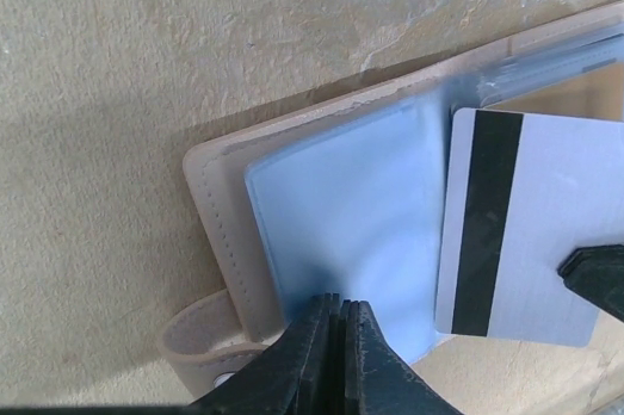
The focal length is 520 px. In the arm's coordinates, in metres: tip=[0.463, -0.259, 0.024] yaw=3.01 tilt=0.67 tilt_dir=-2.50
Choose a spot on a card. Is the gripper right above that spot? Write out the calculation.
Card: pixel (548, 172)
Spot straight below the gripper: (324, 289)
Error right in the image ~ 0.059 m
Error up in the image ~ 0.037 m
Image right, in the arm's axes = (cos(yaw), sin(yaw)) = (cos(3.01), sin(3.01)) = (-0.991, 0.131)
Image up, in the arm's axes = (-sin(yaw), cos(yaw)) = (-0.131, -0.991)
Move = error right * image right + error up * image up = 0.059 * (-0.991, 0.131) + 0.037 * (-0.131, -0.991) = (-0.063, -0.029) m
New position = tip + move = (0.463, -0.259) + (-0.063, -0.029) = (0.400, -0.288) m
Length of the move = sqrt((-0.063)**2 + (-0.029)**2) = 0.069 m
Lined up (within 0.02 m)? 0.069 >= 0.02, so no
